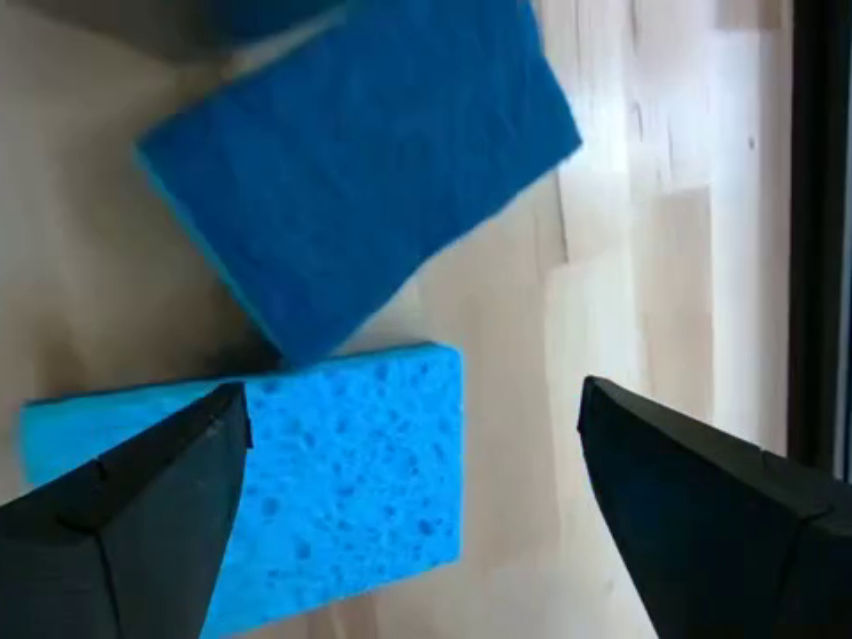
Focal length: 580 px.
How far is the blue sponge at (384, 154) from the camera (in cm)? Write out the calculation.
Real size: about 5.8 cm
Edge pixels: (307, 45), (447, 244)
Size in the image = sqrt((447 - 307)^2 + (244 - 45)^2) = 243 px
Distance = focal length * real size / size in the image = 580 * 5.8 / 243 = 13.8 cm
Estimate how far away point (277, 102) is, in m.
0.128
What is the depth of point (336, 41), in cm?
13.1
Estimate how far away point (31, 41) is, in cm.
12.1
